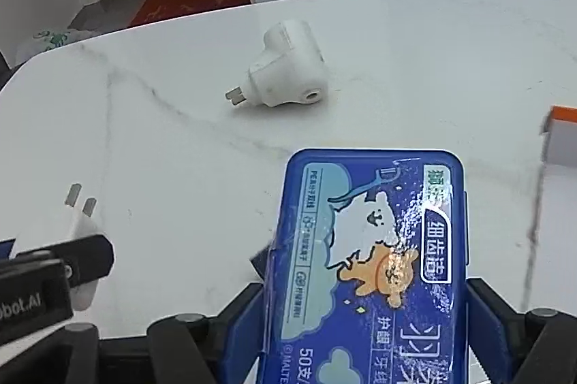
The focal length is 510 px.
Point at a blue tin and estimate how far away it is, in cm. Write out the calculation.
Location: (364, 338)
Endpoints: (266, 287), (464, 292)
Size in pixels = sqrt((464 - 266)^2 + (292 - 287)^2) = 198 px
Actual size: about 5.1 cm
Distance from the camera = focal length * actual size / size in pixels = 510 * 5.1 / 198 = 13.1 cm
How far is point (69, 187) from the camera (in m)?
0.382
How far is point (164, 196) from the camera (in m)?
0.360
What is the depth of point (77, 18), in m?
2.090
